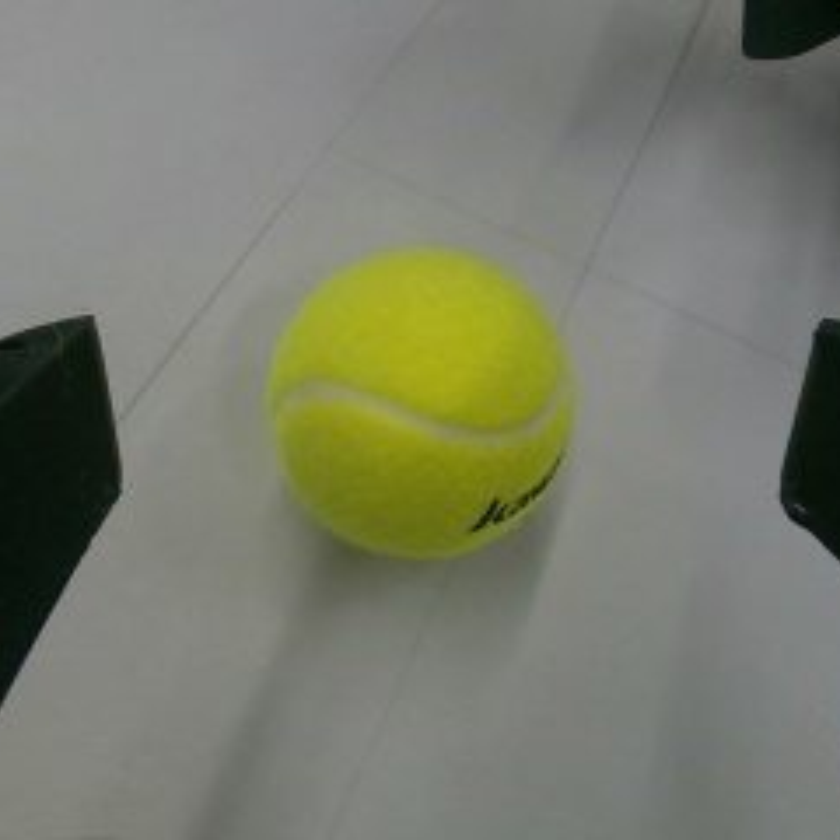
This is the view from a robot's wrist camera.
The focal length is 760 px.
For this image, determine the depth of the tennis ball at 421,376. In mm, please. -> About 139 mm.
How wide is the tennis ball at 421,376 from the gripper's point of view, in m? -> About 0.060 m.
